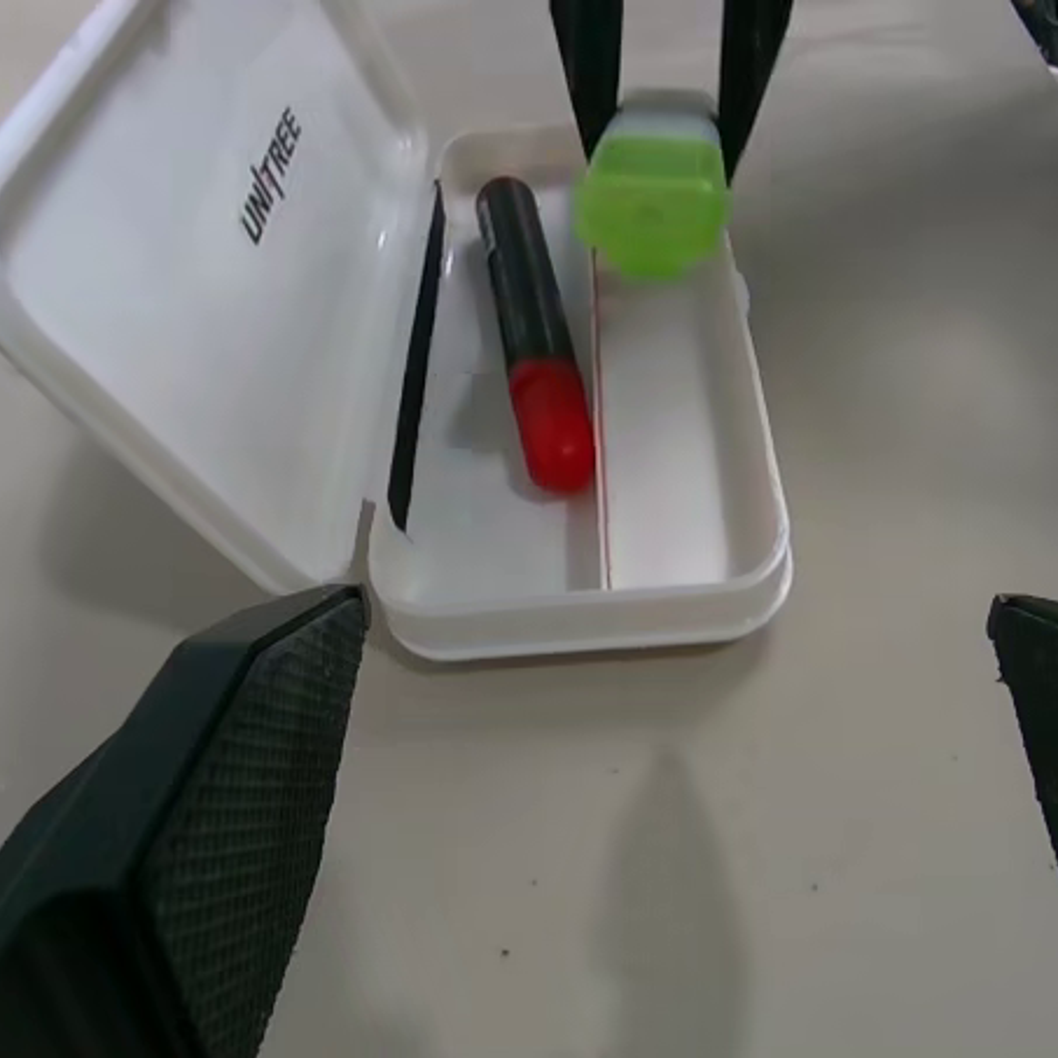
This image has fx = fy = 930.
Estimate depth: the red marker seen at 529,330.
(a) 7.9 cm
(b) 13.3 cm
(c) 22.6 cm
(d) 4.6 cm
c
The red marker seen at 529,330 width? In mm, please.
16 mm
